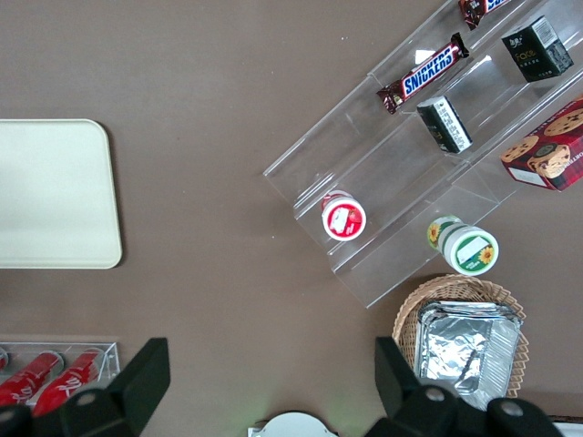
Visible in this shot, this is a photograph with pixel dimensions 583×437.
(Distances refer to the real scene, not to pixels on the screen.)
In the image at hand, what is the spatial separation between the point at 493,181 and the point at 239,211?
1.294 ft

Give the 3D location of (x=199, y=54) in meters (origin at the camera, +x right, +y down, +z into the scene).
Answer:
(-0.146, -0.244, 0.546)

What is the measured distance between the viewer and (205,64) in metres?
0.55

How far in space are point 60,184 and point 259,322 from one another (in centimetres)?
41.0

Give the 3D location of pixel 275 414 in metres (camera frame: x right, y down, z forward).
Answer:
(-0.042, 0.386, 0.703)

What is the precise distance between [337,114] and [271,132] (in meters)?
0.11

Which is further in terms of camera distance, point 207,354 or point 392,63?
point 207,354

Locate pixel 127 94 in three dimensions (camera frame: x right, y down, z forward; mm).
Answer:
(-264, -189, 565)

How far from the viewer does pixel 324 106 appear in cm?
56.1

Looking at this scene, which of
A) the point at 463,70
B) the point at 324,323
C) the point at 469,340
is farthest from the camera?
the point at 324,323

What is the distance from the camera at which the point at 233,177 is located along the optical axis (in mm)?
592

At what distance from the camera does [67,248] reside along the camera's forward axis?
630 mm

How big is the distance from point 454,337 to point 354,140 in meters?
0.35

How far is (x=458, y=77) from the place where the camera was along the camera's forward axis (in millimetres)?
521

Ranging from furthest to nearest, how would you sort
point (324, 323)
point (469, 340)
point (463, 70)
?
point (324, 323) → point (469, 340) → point (463, 70)

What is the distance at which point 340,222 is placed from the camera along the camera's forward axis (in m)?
0.42

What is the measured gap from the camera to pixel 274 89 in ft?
1.82

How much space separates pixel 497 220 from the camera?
0.60 m

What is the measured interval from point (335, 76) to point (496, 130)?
256mm

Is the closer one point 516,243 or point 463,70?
point 463,70

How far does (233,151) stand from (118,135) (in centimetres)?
18.4

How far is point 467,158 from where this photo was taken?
510 mm

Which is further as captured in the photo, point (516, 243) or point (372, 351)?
point (372, 351)
